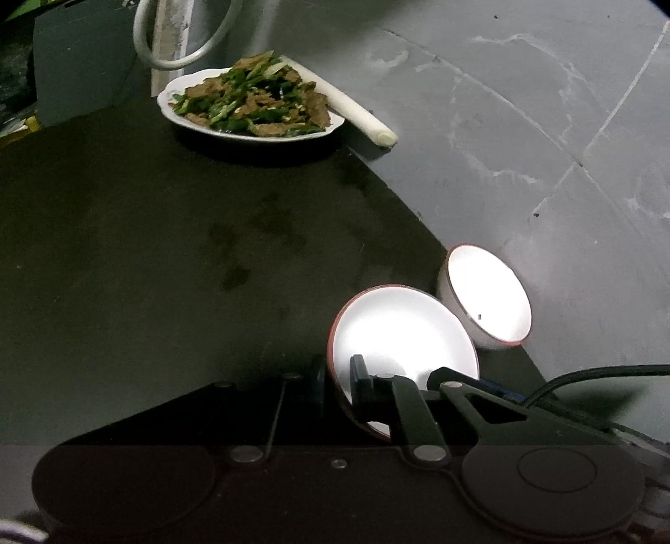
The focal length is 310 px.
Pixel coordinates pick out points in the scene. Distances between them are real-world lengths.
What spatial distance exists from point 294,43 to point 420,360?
426mm

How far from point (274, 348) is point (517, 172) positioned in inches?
8.71

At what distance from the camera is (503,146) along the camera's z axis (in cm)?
20.9

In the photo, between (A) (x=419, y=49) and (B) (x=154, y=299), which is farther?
(A) (x=419, y=49)

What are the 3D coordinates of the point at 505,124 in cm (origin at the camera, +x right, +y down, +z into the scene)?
(13.1, -12.9, 19.9)

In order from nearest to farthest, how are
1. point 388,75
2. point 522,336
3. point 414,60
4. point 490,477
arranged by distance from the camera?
point 490,477 < point 522,336 < point 414,60 < point 388,75

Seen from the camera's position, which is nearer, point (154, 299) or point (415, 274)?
point (154, 299)

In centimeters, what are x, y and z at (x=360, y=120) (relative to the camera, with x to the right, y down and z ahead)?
(2.1, -16.8, 28.6)

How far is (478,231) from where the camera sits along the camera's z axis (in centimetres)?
25.8

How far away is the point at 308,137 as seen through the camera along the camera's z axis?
25.8cm

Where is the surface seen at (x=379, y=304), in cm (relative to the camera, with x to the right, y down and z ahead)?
(2.3, 1.0, 18.1)

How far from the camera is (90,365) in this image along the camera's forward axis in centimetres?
13.1

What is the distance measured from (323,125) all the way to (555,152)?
212 mm

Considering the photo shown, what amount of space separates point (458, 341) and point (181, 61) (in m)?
0.575

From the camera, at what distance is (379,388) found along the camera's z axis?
10.7cm

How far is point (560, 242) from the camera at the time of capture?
20.0cm

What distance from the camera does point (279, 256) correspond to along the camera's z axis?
217mm

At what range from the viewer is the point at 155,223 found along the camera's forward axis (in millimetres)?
197

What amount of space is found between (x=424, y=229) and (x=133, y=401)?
27.3cm

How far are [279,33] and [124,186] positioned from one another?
33.7 centimetres

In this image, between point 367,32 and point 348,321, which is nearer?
point 348,321

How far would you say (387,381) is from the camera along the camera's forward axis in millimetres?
107

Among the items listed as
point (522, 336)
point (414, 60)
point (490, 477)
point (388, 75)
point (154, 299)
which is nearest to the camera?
point (490, 477)
